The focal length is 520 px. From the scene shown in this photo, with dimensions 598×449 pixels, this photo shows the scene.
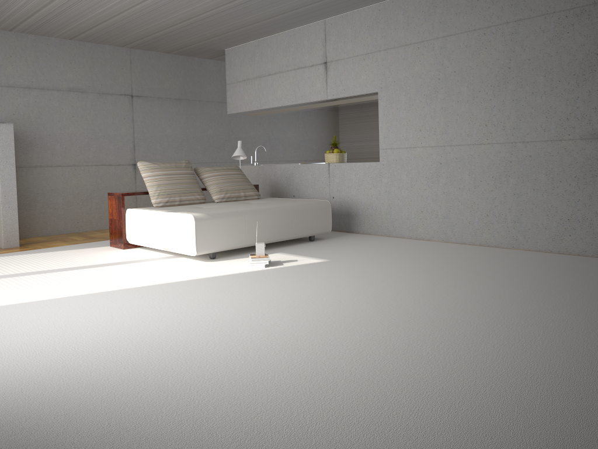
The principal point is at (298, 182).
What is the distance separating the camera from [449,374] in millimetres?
2463

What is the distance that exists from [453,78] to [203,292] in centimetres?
393

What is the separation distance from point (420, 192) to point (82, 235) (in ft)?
17.1

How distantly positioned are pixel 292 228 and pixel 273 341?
3421 millimetres

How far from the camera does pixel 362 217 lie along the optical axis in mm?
7312

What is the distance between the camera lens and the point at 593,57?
16.7 ft

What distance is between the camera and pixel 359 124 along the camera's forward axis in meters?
12.5

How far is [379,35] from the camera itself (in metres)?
6.94

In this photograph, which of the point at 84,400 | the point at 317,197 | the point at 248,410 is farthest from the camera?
the point at 317,197

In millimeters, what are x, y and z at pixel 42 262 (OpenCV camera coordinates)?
(-2875, 891, 5783)

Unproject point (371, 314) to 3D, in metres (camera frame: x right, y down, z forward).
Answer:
(0.48, 0.88, 3.47)

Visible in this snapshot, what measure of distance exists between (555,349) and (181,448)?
1985 mm

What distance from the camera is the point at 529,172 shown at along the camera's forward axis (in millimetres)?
5603

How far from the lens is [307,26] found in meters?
7.91

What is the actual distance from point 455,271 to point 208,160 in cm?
656

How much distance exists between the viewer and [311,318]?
3.42 meters

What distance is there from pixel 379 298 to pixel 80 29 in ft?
21.0

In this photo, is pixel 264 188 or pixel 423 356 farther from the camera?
pixel 264 188

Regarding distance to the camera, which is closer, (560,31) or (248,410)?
(248,410)

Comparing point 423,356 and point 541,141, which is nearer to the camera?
point 423,356

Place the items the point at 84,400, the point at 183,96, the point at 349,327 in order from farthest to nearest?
the point at 183,96 → the point at 349,327 → the point at 84,400

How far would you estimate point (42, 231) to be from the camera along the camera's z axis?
8128 millimetres

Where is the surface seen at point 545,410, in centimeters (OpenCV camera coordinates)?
(99, 92, 209)
